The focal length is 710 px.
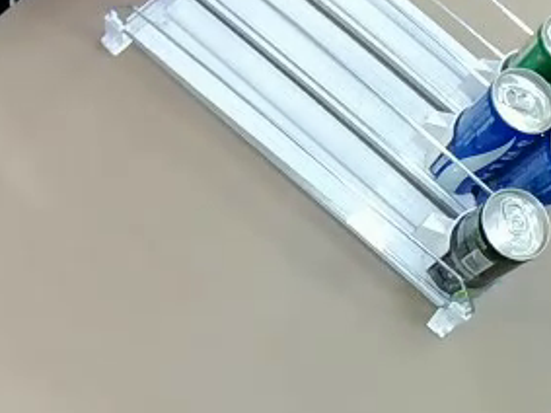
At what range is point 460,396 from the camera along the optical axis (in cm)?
54.0

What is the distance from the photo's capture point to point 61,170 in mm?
553

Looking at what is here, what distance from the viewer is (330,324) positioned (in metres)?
0.544

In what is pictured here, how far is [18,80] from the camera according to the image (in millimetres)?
572

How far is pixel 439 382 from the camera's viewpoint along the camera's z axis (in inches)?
21.31

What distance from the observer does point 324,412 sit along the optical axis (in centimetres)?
52.3

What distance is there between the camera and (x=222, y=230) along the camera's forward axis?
556 millimetres

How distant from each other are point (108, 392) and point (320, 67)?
0.321 metres

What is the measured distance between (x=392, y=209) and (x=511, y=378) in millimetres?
173

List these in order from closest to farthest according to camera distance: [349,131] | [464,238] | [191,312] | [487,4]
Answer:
[464,238], [191,312], [349,131], [487,4]

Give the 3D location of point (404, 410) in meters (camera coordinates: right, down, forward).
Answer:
(0.099, 0.159, 0.531)

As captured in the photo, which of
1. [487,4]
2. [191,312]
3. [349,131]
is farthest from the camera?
[487,4]

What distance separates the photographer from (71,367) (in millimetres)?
507

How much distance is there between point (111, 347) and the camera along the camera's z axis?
0.516m

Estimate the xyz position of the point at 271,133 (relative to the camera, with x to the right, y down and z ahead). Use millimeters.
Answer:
(-4, -60, 580)

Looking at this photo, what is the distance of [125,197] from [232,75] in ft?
0.449

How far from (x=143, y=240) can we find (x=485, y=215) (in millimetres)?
259

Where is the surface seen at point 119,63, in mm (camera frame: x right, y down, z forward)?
(-134, -123, 589)

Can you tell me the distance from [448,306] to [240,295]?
0.164m

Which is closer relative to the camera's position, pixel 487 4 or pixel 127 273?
pixel 127 273

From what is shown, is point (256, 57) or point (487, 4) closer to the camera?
point (256, 57)

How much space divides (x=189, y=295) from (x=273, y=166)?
0.125 metres

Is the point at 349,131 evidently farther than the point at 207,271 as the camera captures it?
Yes
